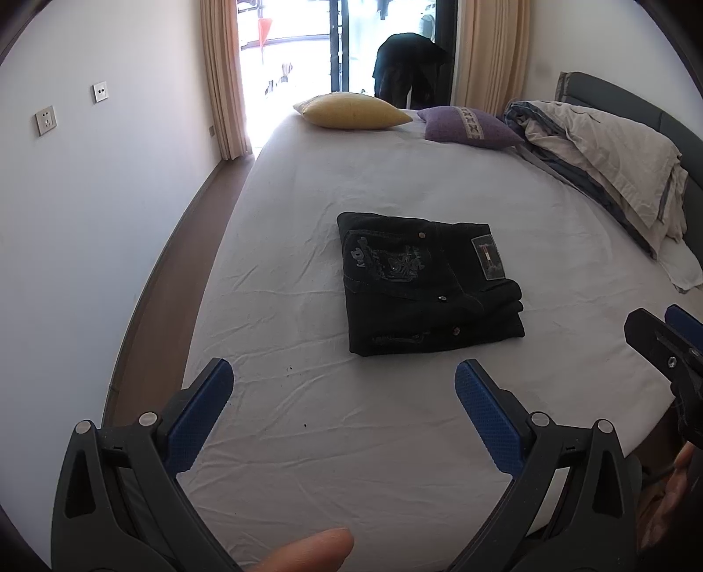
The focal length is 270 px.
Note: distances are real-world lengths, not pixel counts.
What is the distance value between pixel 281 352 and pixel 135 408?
1.181 metres

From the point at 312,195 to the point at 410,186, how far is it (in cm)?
25.3

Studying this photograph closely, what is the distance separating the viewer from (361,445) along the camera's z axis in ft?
0.806

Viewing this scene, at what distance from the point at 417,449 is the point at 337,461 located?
3.31 inches

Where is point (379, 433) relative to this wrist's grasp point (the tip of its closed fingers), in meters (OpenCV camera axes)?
(0.035, 0.118, 0.124)

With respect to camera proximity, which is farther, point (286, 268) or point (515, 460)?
point (286, 268)

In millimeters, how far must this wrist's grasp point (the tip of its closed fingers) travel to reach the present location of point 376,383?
185

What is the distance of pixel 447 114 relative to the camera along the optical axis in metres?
0.912

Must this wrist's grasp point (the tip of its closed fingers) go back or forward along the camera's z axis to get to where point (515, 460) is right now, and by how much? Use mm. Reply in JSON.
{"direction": "back", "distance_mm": 67}

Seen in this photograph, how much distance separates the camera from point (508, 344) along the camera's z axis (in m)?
0.331

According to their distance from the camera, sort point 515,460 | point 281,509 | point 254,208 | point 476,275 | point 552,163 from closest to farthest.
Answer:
point 515,460 < point 281,509 < point 476,275 < point 254,208 < point 552,163

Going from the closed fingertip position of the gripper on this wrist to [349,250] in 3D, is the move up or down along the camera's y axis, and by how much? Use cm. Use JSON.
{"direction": "up", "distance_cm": 9.0}

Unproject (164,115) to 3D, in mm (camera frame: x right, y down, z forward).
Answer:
(-1192, -1132, 1180)

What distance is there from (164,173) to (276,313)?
1.697m

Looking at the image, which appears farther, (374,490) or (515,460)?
(374,490)

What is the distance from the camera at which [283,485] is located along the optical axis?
21.1cm

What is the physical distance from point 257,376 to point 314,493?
0.492 ft

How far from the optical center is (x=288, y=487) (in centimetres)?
21.0

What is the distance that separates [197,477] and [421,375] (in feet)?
0.934

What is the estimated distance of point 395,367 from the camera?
0.310 metres

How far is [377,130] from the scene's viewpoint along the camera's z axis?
3.254 ft

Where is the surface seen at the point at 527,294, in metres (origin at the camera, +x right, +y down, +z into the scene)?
(0.322, 0.009, 0.403)

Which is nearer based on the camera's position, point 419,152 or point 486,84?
point 419,152

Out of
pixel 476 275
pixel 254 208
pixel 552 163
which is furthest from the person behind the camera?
pixel 552 163

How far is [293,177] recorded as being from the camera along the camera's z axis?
2.154 feet

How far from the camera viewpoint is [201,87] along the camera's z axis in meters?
1.566

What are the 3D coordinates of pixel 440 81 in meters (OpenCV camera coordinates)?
(0.848, -1.885, 1.806)
